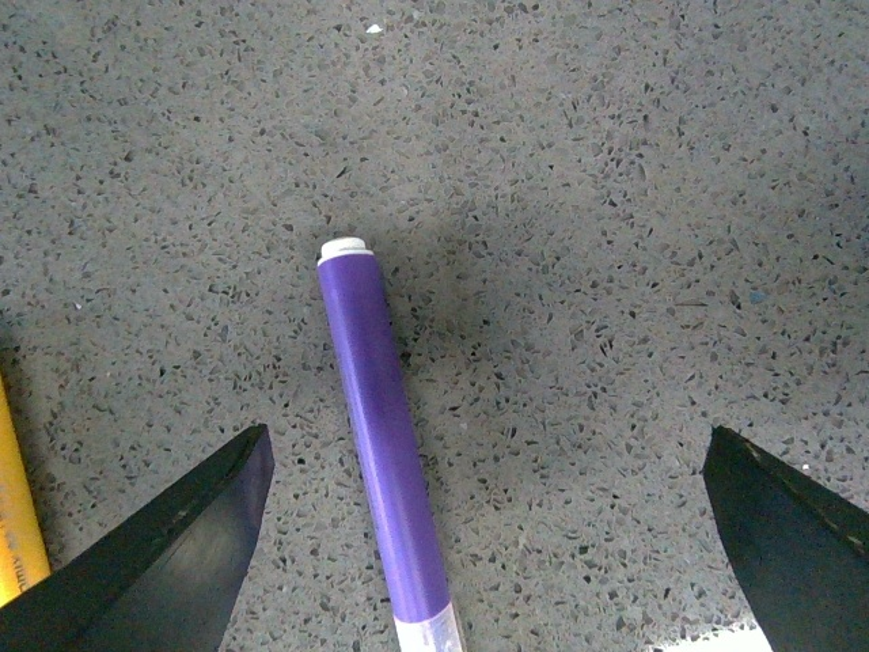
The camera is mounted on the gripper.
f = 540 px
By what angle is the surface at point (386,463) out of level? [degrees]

15

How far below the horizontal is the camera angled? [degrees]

84

